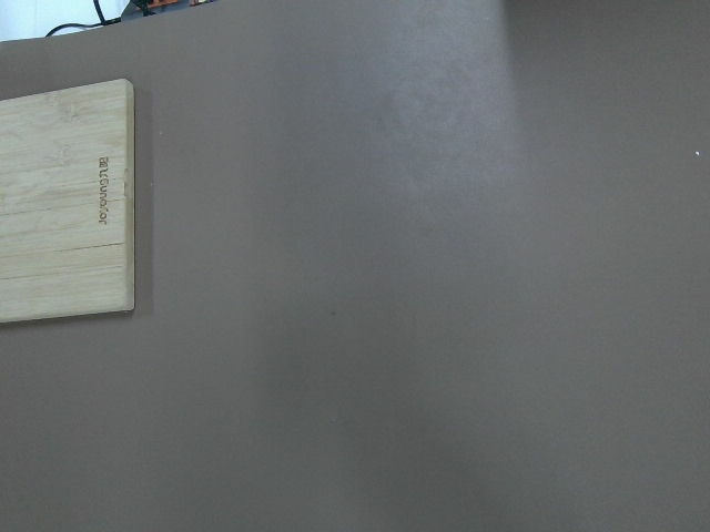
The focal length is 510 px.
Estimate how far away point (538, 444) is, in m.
0.425
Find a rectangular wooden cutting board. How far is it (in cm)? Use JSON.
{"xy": [64, 139], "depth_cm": 53.2}
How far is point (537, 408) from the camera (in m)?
0.430
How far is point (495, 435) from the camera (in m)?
0.432
